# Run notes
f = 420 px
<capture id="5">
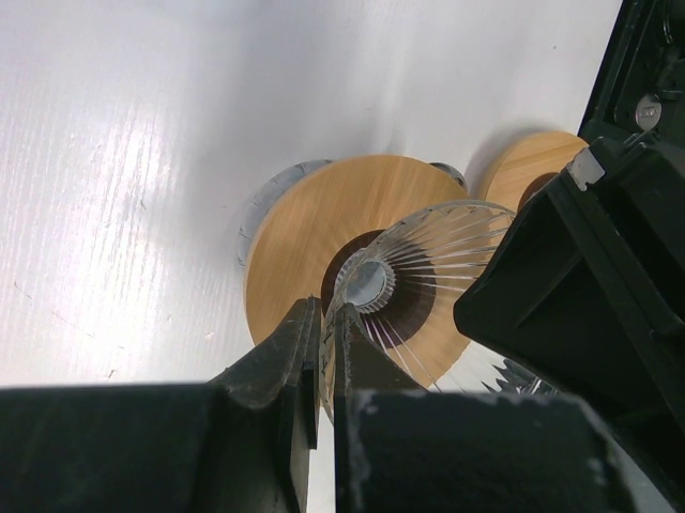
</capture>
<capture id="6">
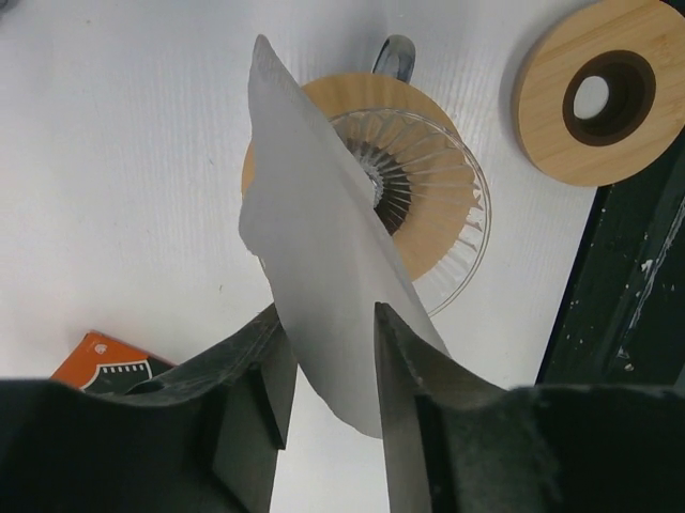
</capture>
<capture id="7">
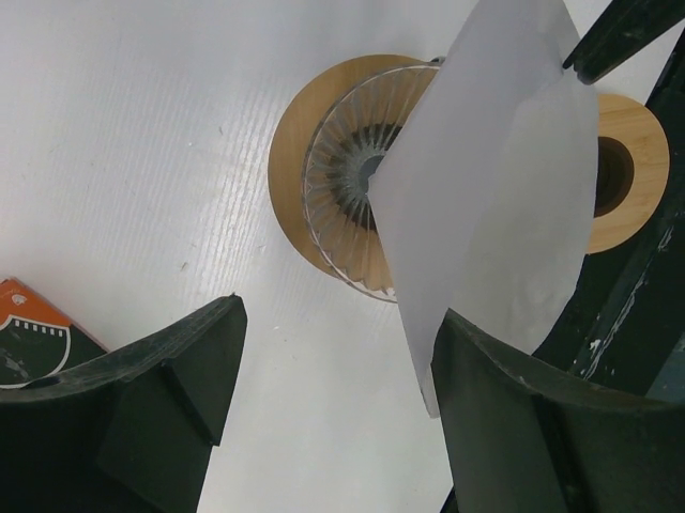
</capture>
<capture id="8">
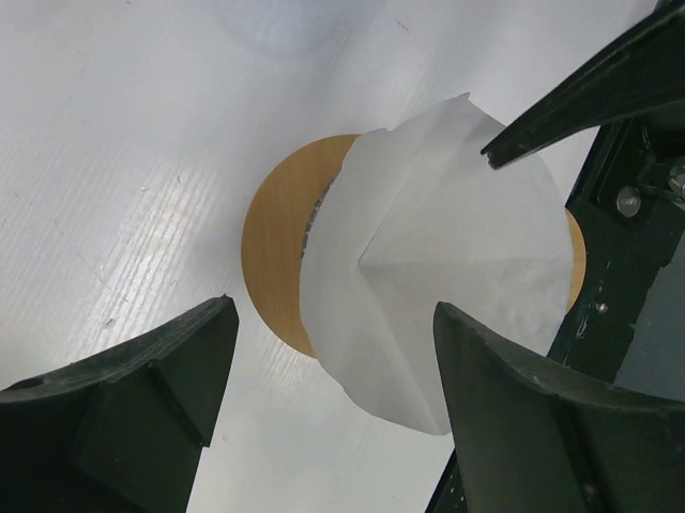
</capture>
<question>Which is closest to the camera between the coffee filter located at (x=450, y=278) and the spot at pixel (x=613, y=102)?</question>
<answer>spot at pixel (x=613, y=102)</answer>
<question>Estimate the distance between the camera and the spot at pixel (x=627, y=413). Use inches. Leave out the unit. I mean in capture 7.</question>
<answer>1.6</answer>
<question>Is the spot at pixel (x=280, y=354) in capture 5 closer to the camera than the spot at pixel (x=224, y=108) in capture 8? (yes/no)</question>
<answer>yes</answer>
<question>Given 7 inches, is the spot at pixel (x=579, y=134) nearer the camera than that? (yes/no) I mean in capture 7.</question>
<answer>yes</answer>
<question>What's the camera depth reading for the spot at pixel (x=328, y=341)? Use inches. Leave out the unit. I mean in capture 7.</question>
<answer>14.1</answer>
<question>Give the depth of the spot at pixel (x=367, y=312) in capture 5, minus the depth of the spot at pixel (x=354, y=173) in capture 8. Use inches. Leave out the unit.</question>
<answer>3.0</answer>
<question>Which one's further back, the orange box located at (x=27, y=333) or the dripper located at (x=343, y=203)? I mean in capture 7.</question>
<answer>orange box</answer>
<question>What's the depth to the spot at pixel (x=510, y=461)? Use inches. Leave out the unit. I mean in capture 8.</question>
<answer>3.1</answer>
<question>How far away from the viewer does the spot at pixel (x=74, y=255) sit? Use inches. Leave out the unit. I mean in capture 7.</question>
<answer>12.5</answer>
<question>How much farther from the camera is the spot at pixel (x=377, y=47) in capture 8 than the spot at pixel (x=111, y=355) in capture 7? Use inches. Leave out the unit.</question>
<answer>8.9</answer>
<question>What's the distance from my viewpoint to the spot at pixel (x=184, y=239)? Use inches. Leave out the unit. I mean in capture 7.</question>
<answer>12.7</answer>
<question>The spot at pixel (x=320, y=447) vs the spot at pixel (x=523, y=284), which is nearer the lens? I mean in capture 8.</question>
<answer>spot at pixel (x=523, y=284)</answer>
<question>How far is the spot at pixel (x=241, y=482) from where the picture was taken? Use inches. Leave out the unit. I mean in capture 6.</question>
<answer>3.3</answer>
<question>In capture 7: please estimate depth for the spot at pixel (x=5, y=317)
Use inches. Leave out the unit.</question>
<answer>11.3</answer>
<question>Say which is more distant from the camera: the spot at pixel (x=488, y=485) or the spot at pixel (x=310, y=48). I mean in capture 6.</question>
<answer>spot at pixel (x=310, y=48)</answer>
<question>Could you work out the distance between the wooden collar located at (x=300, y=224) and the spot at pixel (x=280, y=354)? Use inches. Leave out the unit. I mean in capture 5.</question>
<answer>3.3</answer>
